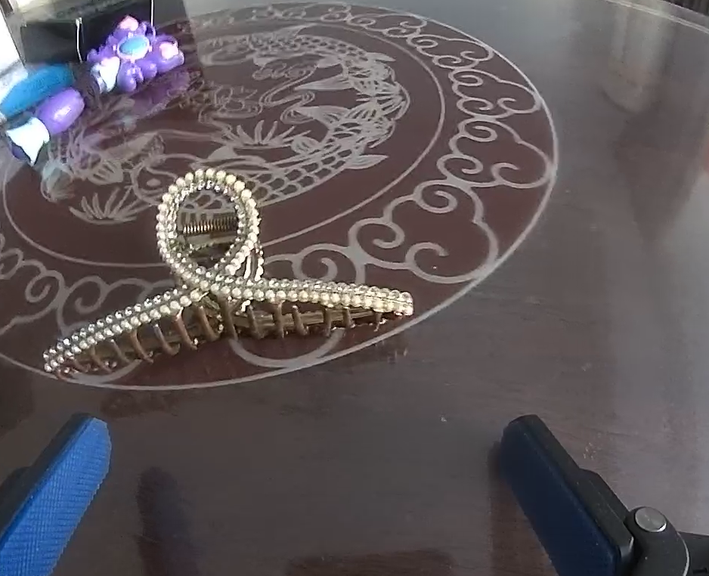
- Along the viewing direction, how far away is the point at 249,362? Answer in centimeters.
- 13.6 cm
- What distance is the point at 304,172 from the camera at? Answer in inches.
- 7.4 in
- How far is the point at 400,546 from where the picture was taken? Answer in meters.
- 0.103 m
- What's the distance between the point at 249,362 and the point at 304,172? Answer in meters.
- 0.089 m
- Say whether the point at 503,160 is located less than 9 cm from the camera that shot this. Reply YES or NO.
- NO
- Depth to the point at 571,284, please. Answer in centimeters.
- 14.8 cm
